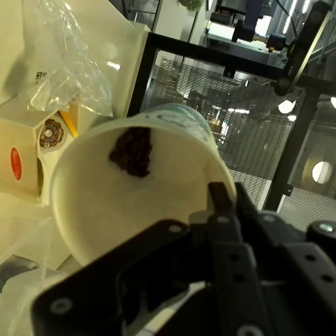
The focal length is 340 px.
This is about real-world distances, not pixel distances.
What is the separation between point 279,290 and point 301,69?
0.63 m

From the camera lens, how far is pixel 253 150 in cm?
109.3

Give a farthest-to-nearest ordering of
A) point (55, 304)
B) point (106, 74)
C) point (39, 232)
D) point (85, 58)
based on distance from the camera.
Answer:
point (106, 74) > point (85, 58) > point (39, 232) > point (55, 304)

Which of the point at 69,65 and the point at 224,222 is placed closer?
the point at 224,222

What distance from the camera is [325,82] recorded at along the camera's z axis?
977mm

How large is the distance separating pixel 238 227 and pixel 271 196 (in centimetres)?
102.8

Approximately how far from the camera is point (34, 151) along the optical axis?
0.44 meters

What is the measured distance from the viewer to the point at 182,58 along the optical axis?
106.4 cm

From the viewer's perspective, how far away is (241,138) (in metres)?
1.09

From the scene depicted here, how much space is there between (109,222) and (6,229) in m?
0.41

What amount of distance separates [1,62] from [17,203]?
0.778 ft

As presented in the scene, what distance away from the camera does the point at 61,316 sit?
0.265ft

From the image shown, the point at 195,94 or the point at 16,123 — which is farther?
the point at 195,94

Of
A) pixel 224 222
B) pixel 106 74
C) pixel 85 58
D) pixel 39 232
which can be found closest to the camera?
pixel 224 222

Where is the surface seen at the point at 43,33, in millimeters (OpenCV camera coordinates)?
(-164, -178, 450)

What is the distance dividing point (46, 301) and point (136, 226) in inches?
4.73

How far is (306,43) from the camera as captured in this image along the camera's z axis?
611 millimetres

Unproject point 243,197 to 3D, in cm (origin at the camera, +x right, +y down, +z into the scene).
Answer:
(3.3, 1.3, 15.0)

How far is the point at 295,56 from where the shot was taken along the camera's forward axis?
627 millimetres

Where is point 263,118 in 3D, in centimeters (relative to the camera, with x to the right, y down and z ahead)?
(29.4, -15.4, 106.5)

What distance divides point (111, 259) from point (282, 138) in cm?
103.9

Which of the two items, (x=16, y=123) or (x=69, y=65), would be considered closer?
(x=16, y=123)

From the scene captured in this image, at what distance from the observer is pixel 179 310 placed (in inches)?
3.40
